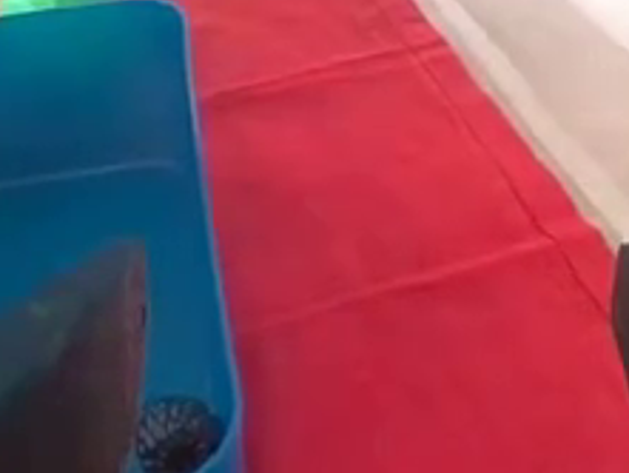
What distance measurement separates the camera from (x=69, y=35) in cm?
31.0

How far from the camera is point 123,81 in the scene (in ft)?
1.059

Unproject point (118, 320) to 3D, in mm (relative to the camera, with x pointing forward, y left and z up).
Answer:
(93, 20, -8)

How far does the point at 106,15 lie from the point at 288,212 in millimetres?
92

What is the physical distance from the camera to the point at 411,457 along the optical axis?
0.835 ft

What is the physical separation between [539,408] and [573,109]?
0.466 feet

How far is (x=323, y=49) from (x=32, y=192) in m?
0.137

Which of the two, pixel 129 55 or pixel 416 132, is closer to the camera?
pixel 129 55

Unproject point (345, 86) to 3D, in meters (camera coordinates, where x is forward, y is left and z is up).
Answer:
(0.377, -0.013, 0.062)

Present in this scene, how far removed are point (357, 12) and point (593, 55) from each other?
0.105 m

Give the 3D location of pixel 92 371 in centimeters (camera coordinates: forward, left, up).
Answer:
(8.6, 2.1, -1.2)

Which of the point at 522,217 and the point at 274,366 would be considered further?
the point at 522,217

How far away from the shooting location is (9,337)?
80 mm

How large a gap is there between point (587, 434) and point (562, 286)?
0.054 meters

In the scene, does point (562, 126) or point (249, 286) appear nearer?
point (249, 286)

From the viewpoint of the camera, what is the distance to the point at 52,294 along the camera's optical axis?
91 millimetres

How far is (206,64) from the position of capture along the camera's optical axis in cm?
39.4

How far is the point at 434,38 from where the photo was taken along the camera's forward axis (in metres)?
0.396

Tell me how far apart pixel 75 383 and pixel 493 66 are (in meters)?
0.326

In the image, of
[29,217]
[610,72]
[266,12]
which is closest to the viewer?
[29,217]

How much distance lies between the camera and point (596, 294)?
29.2 centimetres

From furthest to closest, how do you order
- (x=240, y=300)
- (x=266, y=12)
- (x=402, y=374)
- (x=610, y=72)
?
(x=266, y=12) → (x=610, y=72) → (x=240, y=300) → (x=402, y=374)

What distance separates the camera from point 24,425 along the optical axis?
0.073 meters
